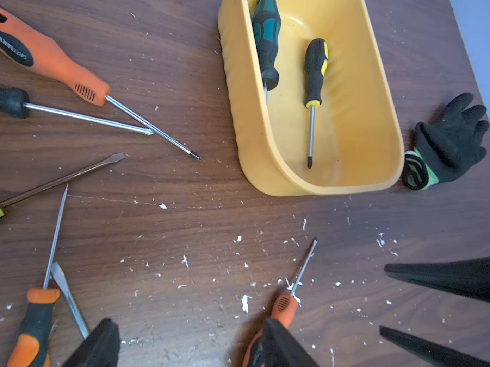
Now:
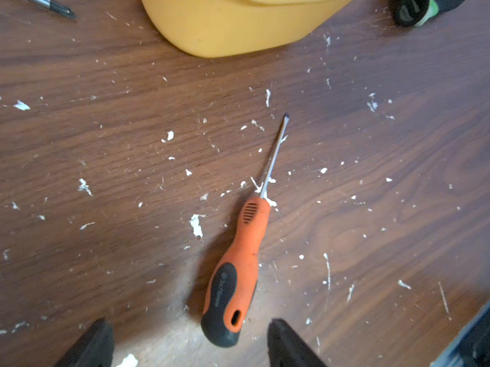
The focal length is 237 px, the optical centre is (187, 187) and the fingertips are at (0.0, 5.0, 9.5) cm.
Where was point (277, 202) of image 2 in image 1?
[301, 300]
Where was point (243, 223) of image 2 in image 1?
[277, 311]
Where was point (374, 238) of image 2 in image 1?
[373, 347]
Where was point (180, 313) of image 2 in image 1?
[225, 363]
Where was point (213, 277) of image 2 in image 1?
[252, 343]
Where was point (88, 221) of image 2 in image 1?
[182, 283]
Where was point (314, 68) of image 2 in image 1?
[339, 209]
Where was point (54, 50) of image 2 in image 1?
[185, 176]
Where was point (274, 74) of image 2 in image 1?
[310, 209]
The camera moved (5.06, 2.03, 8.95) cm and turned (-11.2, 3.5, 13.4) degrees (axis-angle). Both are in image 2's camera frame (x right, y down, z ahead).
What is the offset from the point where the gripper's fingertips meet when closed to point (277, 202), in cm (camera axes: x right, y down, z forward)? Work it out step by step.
In image 1: (301, 300)
Lens distortion: small, but non-square pixels can throw off triangulation
Depth ≈ 17.4 cm
Right of the camera = (x − centre x) × depth ÷ focal length = (277 − 187) × 17.4 ÷ 237 = 6.6 cm
Down from the camera = (y − centre y) × depth ÷ focal length = (202 − 187) × 17.4 ÷ 237 = 1.1 cm
From the fingertips = (right, down, depth) − fingertips = (6.6, 1.1, 17.4) − (0.0, 5.0, 9.5) = (6.6, -3.9, 7.9) cm
Between the fingers? no
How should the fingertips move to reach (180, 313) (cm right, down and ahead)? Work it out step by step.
In image 1: (225, 363)
Lens distortion: small
Corrected for the turn = (225, 363) rotated by (11.2, -3.5, -13.4) degrees = (237, 288)
Parallax in x = 237 − 180 = 57 px
Pixels from centre = 237 − 187 = 50 px
Depth = (focal length × move right − pixels from centre × move ahead) ÷ parallax = (237 × 5.06 − 50 × 8.95) ÷ 57 = (1199.22 − 447.5) ÷ 57 = 751.72 ÷ 57 = 13.2 cm
Right of the camera ≈ -0.4 cm
Down from the camera ≈ 6.5 cm
From the fingertips = (right, down, depth) − fingertips = (-0.4, 6.5, 13.2) − (0.0, 5.0, 9.5) = (-0.4, 1.5, 3.7) cm
Between the fingers? no
